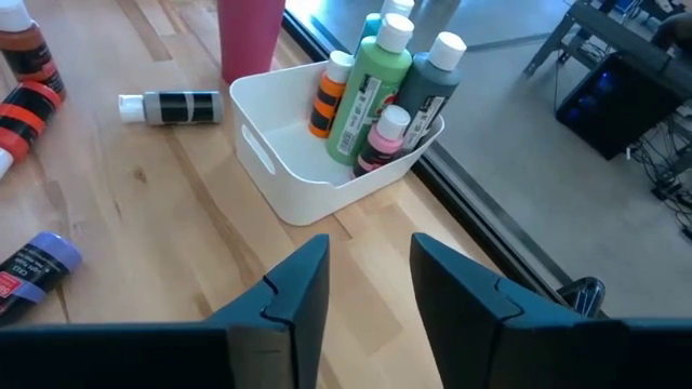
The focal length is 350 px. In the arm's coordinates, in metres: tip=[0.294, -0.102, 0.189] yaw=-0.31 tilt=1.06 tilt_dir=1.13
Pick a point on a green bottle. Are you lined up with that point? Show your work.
Green bottle: pixel (368, 88)
Going straight down, the gripper lands at: (297, 384)
Error right in the picture ≈ 0.032 m
Error up in the picture ≈ 0.225 m
Picture right, in the arm's axes = (cos(yaw), sin(yaw)) = (cos(-0.31), sin(-0.31)) = (0.952, -0.305)
Picture up, in the arm's axes = (-sin(yaw), cos(yaw)) = (0.305, 0.952)
Move = error right × picture right + error up × picture up = 0.032 × (0.952, -0.305) + 0.225 × (0.305, 0.952) = (0.099, 0.204) m
Target = tip + move = (0.294, -0.102) + (0.099, 0.204) = (0.393, 0.102) m
Length of the move = √(0.099² + 0.204²) = 0.227 m
Lined up (within 0.02 m)? 0.227 ≥ 0.02, so no
